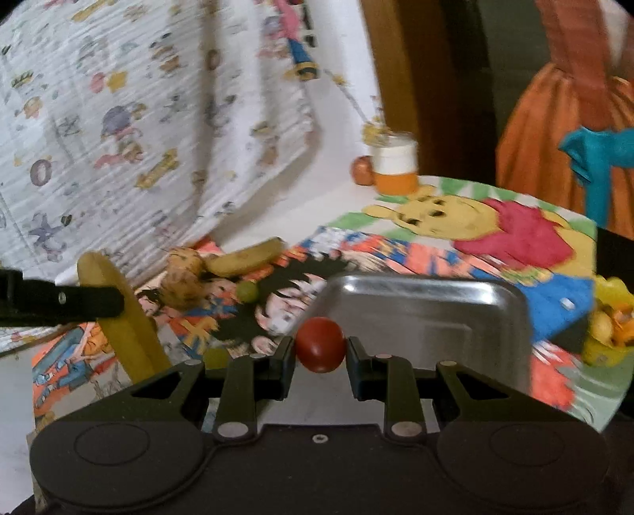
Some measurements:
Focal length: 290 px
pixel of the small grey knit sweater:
not found
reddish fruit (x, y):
column 363, row 169
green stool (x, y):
green stool not visible
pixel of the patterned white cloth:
column 139, row 119
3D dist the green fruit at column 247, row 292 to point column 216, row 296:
55 millimetres
